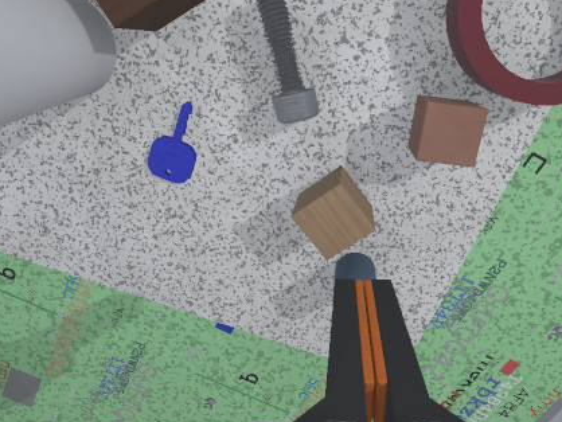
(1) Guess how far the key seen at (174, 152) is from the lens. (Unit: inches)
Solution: 9.3
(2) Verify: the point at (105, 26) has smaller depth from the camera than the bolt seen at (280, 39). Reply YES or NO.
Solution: NO
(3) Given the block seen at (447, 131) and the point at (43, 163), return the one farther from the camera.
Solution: point at (43, 163)
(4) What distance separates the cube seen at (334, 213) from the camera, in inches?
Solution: 7.9
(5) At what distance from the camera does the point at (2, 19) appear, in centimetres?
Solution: 14.4
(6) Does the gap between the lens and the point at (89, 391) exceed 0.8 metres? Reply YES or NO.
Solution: NO
